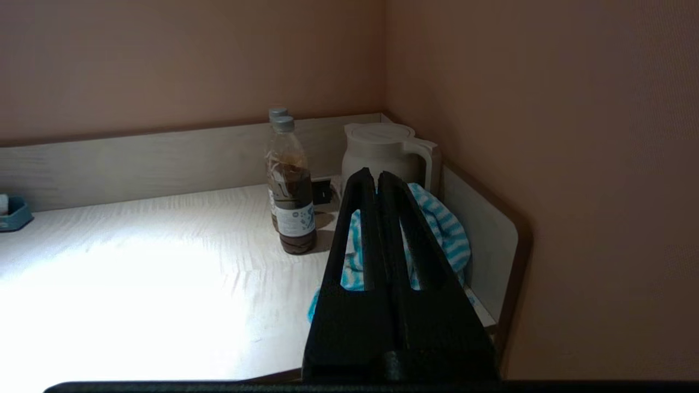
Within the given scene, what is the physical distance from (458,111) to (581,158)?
22.4 centimetres

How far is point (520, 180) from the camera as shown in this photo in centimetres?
41.6

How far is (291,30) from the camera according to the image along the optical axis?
723mm

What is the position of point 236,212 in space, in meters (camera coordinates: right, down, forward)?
(-0.245, 0.030, 0.752)

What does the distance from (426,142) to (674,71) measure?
325 mm

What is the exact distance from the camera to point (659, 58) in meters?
0.252

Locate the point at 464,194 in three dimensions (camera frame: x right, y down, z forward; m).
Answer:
(0.165, -0.006, 0.505)

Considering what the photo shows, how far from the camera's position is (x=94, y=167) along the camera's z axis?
752 mm

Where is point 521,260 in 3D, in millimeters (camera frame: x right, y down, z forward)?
(208, 76, 422)

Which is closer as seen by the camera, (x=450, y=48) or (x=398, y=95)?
(x=450, y=48)

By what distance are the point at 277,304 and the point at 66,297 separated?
13.05 inches

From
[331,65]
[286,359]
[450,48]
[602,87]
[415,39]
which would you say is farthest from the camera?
[331,65]

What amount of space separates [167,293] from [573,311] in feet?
1.790

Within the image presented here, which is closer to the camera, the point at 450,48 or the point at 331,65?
the point at 450,48

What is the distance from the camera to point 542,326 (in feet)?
1.368

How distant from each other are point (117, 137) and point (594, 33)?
82.7 cm

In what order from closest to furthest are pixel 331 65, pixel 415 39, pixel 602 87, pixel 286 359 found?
pixel 602 87, pixel 286 359, pixel 415 39, pixel 331 65

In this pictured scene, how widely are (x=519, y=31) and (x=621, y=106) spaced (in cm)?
15.0

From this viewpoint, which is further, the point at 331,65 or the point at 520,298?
the point at 331,65

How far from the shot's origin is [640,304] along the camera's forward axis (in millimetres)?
294

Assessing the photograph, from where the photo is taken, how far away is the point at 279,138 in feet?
1.750

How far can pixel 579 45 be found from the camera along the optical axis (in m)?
0.314

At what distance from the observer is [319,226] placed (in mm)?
688
